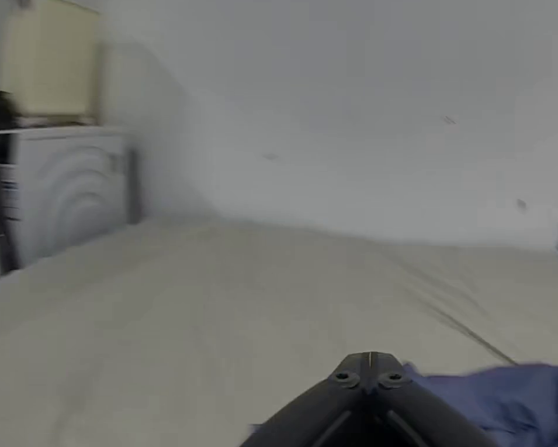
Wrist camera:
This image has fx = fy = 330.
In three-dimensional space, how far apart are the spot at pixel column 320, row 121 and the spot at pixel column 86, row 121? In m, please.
1.012 metres
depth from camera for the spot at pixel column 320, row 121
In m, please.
1.169 metres
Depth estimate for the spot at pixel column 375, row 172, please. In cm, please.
115.5 centimetres
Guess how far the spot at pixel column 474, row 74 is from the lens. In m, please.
0.975 metres
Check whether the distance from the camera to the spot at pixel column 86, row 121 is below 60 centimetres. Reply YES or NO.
NO
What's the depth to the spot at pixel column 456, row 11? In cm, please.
93.6 centimetres
